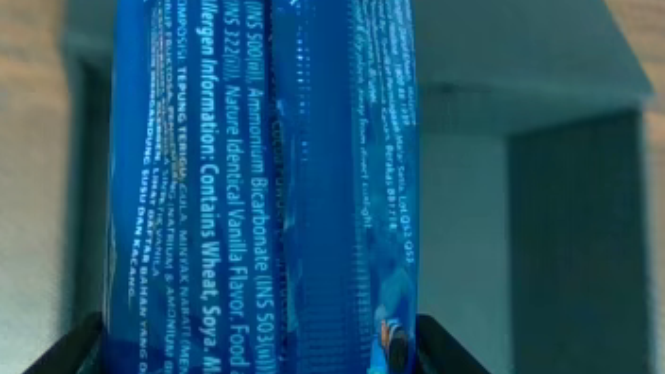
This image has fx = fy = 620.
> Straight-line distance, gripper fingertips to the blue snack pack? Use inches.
1.0 inches
